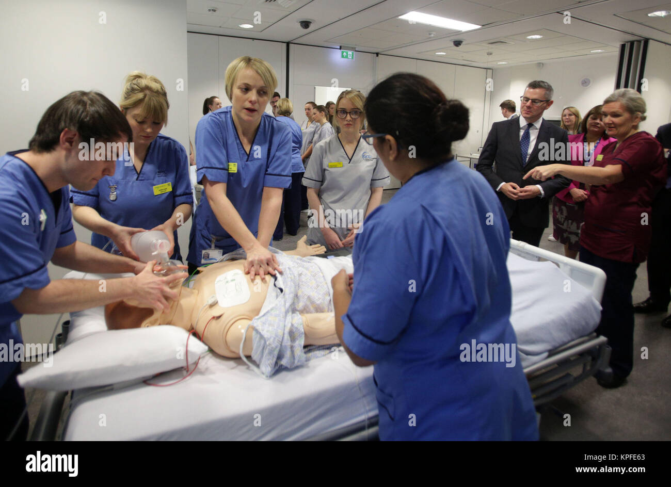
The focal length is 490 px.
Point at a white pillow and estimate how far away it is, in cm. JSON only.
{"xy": [114, 358], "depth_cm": 147.6}
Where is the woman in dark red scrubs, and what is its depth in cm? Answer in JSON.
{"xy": [617, 217], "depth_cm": 246.8}
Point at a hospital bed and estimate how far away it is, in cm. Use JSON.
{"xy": [333, 373], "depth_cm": 163.7}
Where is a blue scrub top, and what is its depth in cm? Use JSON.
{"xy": [437, 312], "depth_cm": 113.3}
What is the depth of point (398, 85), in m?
1.16
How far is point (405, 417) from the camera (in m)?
1.24
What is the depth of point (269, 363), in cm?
161.1
